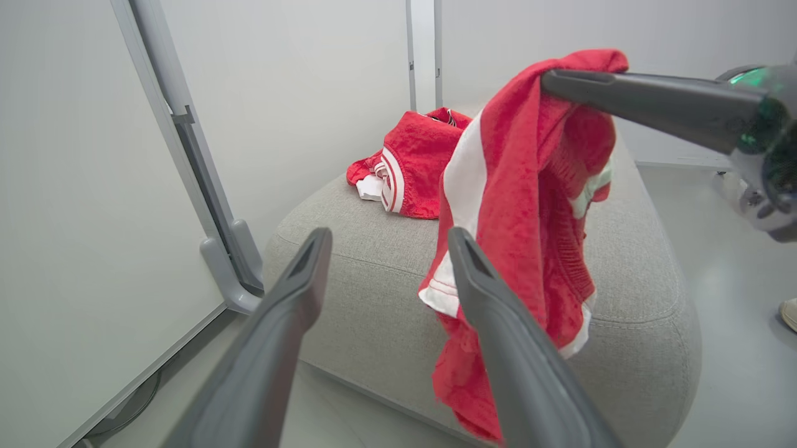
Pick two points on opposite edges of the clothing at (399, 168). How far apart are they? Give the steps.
True size ≈ 13.2 cm
Edge pixels: (386, 210), (419, 113)
Apparent size = √((419 - 386)² + (210 - 113)²) = 102 px
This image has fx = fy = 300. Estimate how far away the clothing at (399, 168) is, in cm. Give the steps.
Depth = focal length × true size / apparent size = 300 × 13.2 / 102 = 38.8 cm
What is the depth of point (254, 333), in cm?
6.6
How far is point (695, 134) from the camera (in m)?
0.11
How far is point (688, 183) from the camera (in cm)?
109.2
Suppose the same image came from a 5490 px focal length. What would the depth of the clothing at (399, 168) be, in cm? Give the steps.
Depth = focal length × true size / apparent size = 5490 × 13.2 / 102 = 710.5 cm
